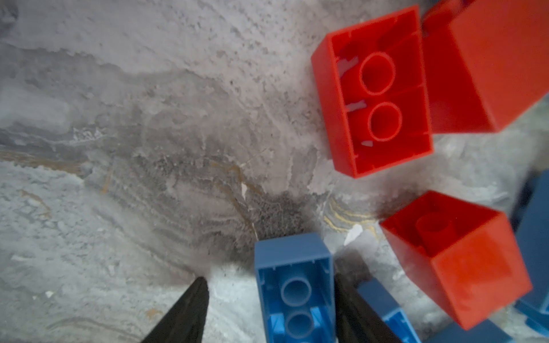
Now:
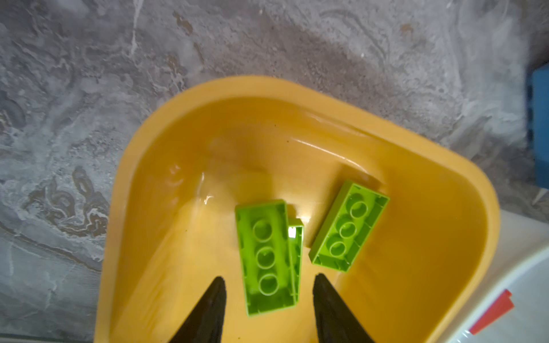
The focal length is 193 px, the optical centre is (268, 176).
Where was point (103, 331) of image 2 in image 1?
moved
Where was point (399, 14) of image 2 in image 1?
[137, 304]
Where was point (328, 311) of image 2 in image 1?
on the gripper
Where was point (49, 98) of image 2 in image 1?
out of view
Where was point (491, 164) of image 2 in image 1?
out of view
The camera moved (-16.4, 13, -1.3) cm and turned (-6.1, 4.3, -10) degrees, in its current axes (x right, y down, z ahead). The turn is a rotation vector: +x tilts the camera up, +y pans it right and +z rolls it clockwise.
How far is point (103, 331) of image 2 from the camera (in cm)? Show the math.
Match in image 1: it moved, so can't triangulate
Depth by eye ≈ 8.0 cm
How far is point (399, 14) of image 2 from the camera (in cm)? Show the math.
Match in image 1: (137, 304)
Lens distortion: small, but non-square pixels can throw off triangulation
Depth by eye ≈ 11.5 cm
